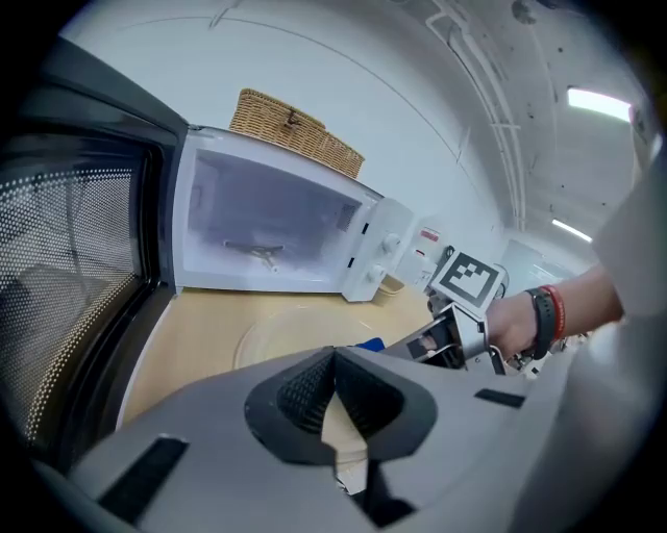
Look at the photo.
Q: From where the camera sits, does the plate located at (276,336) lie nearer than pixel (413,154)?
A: yes
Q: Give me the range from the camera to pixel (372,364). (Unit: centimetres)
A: ~7.8 centimetres
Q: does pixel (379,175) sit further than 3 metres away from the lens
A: no
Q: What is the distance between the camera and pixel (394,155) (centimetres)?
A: ~113.3 centimetres
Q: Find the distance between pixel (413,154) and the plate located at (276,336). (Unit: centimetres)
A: ~174.1 centimetres
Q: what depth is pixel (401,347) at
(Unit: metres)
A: ~0.160 metres
